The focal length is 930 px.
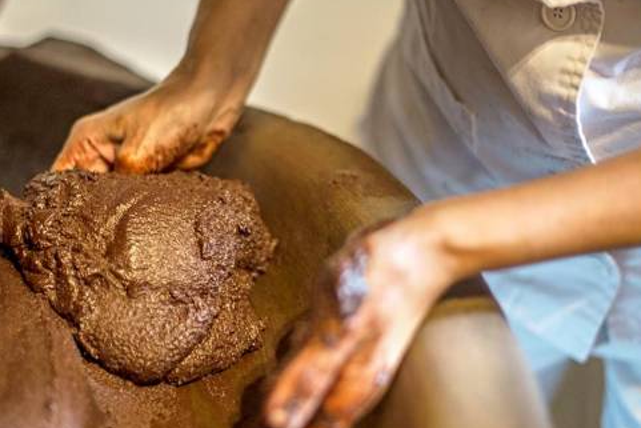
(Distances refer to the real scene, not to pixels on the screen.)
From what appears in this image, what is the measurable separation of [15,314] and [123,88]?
34 cm

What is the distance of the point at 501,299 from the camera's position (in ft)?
3.90

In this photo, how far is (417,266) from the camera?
0.66 m

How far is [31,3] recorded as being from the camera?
176 centimetres

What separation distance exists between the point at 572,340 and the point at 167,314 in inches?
21.6

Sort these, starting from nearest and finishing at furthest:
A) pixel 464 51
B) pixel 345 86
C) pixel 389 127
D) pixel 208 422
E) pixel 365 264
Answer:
pixel 365 264 → pixel 208 422 → pixel 464 51 → pixel 389 127 → pixel 345 86

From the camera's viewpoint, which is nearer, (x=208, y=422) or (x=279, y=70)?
(x=208, y=422)

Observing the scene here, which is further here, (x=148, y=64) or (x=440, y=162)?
(x=148, y=64)

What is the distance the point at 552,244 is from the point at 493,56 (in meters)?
0.26

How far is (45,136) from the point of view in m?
1.01

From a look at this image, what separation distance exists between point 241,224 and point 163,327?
125 millimetres

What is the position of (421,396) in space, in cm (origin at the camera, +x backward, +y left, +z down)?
(-70, -8, 14)

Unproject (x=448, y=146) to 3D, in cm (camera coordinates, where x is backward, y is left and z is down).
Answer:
(-112, -15, -8)

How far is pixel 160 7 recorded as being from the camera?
1798 millimetres

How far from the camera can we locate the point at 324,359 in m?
0.64

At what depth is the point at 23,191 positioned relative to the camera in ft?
2.91

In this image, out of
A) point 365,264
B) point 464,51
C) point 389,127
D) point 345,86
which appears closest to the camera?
point 365,264

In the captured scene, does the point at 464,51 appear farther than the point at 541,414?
Yes

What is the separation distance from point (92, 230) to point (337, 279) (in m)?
0.27

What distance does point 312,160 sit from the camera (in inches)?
36.2

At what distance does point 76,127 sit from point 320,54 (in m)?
0.91

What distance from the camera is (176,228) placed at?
82cm

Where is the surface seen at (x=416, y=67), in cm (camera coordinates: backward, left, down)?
(-112, -12, -18)
